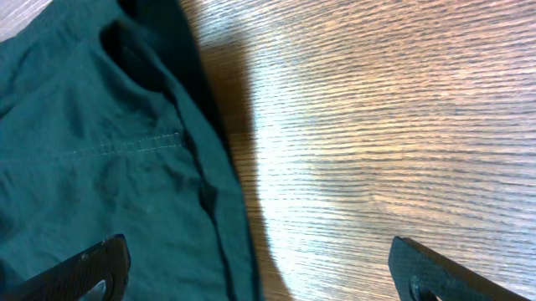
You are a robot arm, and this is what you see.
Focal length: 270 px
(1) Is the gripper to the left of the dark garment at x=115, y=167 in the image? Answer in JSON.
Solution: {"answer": false}
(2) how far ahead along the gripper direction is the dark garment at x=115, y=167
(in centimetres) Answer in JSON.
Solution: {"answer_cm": 9.8}
